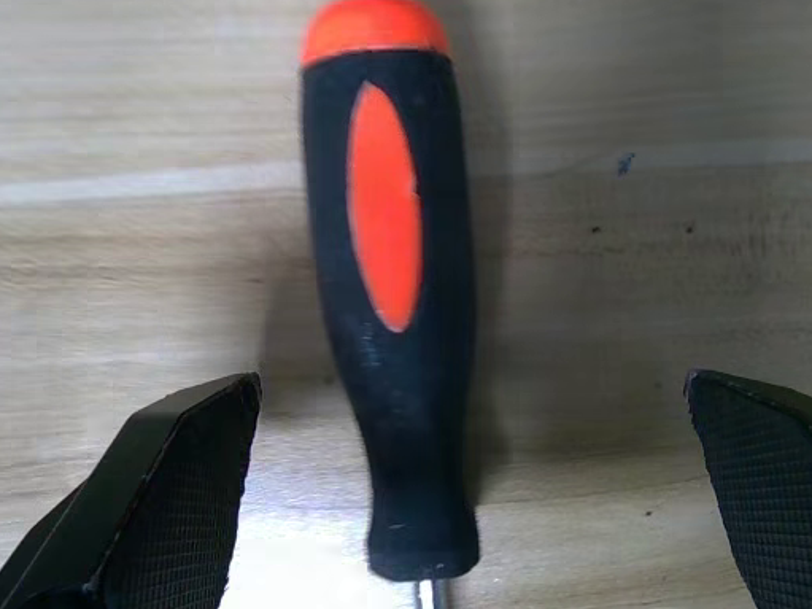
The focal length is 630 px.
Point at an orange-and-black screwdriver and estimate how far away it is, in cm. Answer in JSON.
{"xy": [388, 272], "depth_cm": 9.1}
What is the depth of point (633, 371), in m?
0.113
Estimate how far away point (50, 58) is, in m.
0.107
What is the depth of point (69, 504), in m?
0.067
